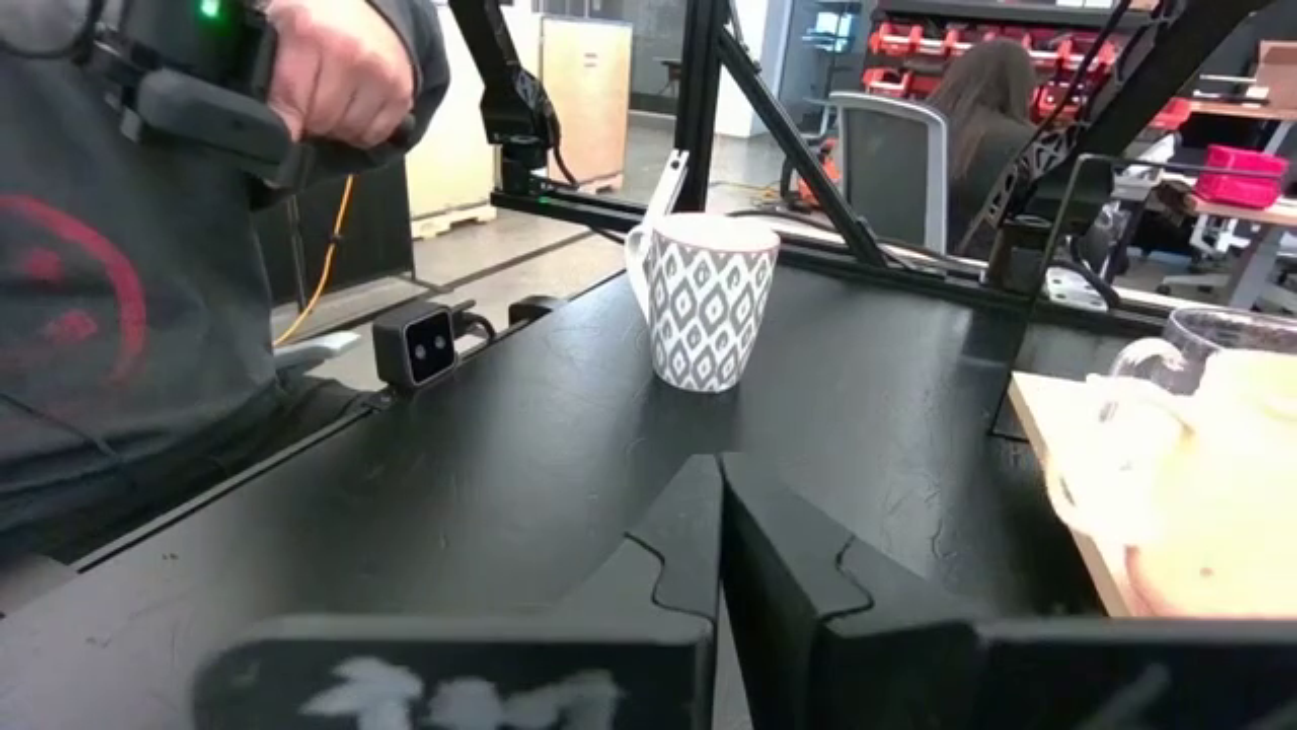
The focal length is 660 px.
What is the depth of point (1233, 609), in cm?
22.0
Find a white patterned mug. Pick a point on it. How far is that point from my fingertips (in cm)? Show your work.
Where the fingertips would meet: pixel (716, 483), depth: about 10.9 cm
White patterned mug: pixel (700, 256), depth: about 40.4 cm
Forward = object depth - fingertip depth = 40.4 - 10.9 = 29.5 cm
Right of the fingertips: about 1.9 cm
Down from the fingertips: about -8.9 cm
Straight-line distance = sqrt(forward^2 + right^2 + down^2) = sqrt(29.5^2 + 1.9^2 + (-8.9)^2) = 30.9 cm
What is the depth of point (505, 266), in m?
3.488
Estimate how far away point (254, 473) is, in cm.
34.0
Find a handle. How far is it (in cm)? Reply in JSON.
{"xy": [641, 234], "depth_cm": 46.7}
